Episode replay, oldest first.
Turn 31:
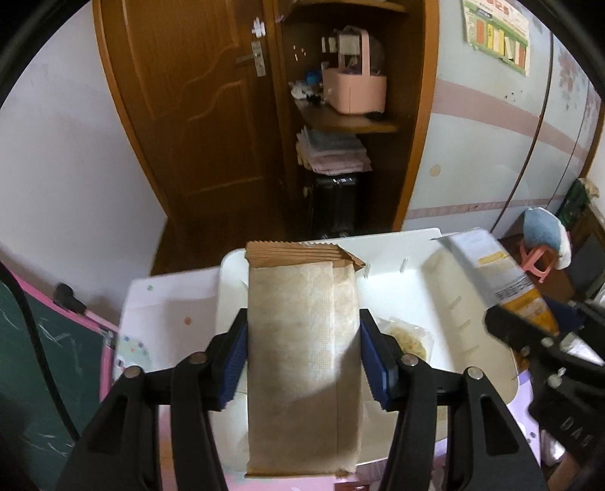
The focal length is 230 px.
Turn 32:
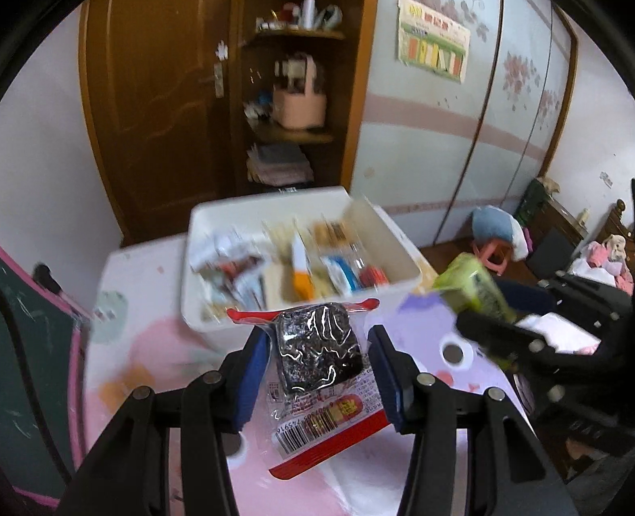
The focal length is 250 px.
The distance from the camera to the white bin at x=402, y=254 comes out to 14.1 inches.
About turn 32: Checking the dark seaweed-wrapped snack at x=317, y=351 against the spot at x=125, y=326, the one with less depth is the dark seaweed-wrapped snack at x=317, y=351.
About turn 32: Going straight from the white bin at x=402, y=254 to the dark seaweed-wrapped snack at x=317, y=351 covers 11.3 inches.
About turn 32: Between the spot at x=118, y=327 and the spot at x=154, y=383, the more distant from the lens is the spot at x=118, y=327.
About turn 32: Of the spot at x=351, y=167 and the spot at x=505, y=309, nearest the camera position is the spot at x=505, y=309.
